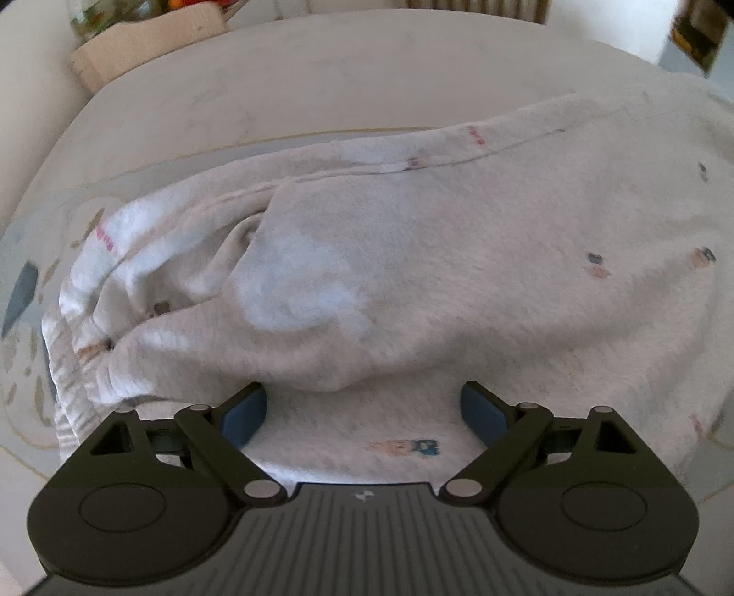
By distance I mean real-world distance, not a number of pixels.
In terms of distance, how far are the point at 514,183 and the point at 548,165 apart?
4.0cm

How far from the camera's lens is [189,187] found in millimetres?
148

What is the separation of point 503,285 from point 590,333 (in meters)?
0.054

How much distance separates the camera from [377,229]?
0.171 meters

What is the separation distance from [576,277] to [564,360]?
4.9 centimetres

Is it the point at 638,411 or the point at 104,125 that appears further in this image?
the point at 104,125

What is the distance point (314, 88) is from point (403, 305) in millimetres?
235

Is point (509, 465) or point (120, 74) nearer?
point (509, 465)

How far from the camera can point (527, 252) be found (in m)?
0.173

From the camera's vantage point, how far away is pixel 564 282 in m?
0.162

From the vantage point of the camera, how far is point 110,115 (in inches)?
12.60

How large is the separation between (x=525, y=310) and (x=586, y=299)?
0.039m

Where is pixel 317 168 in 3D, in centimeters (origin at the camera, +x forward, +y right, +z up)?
(17.6, -2.6, 7.5)

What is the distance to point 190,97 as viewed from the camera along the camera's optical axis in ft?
0.960

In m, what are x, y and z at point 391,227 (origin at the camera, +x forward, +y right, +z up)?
(0.174, 0.014, 0.040)

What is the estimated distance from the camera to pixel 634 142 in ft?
0.703

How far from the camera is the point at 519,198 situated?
0.624ft

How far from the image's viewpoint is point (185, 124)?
271 mm

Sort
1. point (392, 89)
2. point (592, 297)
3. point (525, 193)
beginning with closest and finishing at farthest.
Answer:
point (592, 297) → point (525, 193) → point (392, 89)

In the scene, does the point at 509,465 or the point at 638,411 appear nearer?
the point at 509,465

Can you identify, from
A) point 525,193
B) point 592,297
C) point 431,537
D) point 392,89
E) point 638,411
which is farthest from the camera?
point 392,89

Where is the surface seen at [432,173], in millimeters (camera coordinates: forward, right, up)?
(195, 41, 80)

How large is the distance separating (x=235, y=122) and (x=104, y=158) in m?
0.178
